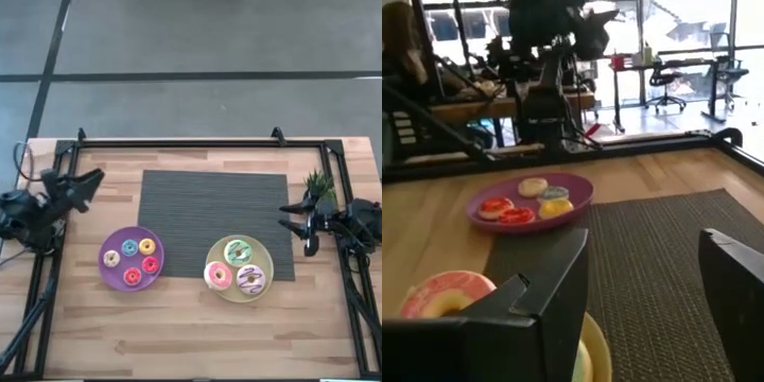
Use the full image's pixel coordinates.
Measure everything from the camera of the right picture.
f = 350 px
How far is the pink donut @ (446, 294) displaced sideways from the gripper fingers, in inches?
Something like 6.1 inches left.
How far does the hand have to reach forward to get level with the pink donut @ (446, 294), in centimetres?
It's 14.2 centimetres.
